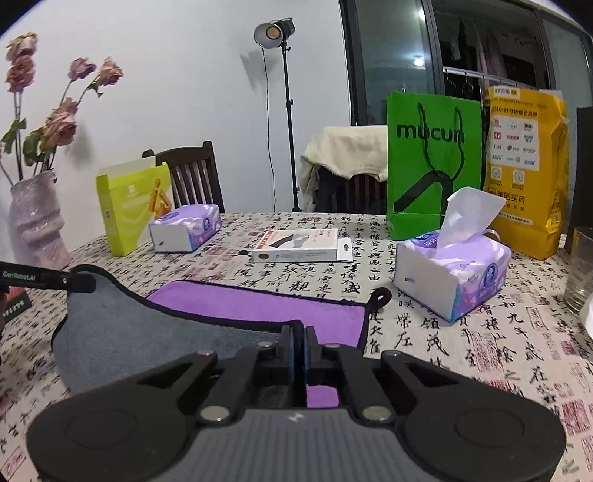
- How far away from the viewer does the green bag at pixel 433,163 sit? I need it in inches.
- 16.0 inches, roughly.
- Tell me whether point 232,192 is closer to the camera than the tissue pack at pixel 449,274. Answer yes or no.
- No.
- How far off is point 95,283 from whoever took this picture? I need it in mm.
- That's 219 millimeters.
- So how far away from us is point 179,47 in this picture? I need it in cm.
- It's 83.6 centimeters away.
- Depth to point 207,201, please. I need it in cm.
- Looks like 119.0 centimeters.
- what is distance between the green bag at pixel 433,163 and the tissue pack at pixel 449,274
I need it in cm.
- roughly 25.7 centimeters
